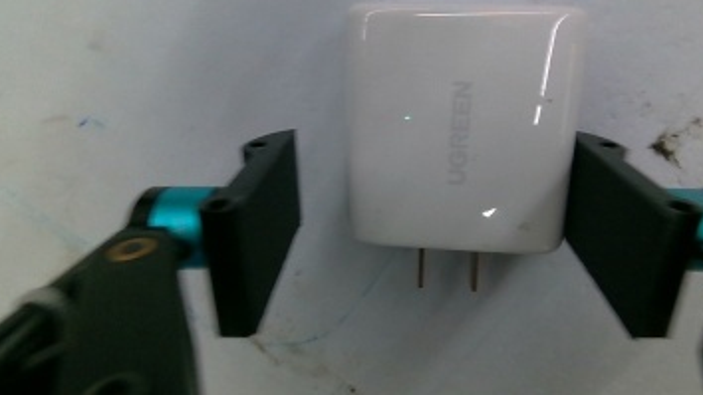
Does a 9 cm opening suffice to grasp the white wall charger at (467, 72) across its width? Yes
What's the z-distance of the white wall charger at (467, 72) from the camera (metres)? Approximately 0.080 m
